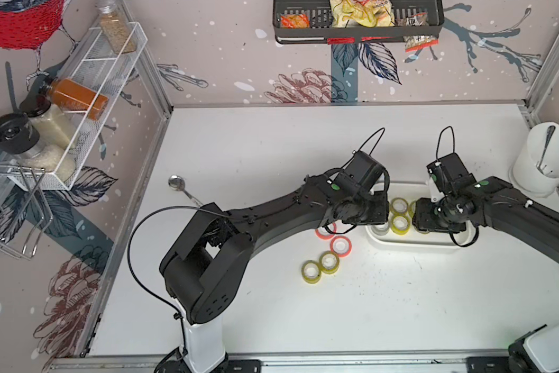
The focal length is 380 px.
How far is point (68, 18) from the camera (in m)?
0.837
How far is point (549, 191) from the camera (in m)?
0.998
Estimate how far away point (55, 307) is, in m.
0.790
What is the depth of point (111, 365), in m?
0.775
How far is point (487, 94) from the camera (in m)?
1.250
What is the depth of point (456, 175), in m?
0.717
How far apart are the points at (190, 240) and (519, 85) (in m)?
1.123
